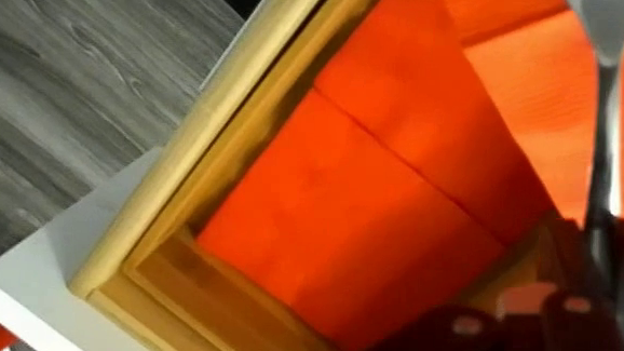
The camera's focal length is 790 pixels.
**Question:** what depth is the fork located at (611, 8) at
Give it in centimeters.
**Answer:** 15.1 cm

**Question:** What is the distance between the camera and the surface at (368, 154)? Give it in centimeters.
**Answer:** 39.8 cm

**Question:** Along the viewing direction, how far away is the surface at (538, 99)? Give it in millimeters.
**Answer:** 217 mm

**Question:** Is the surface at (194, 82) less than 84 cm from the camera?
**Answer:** no

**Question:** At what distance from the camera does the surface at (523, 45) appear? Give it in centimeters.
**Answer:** 20.9 cm

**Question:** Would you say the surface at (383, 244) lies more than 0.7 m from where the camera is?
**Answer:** no

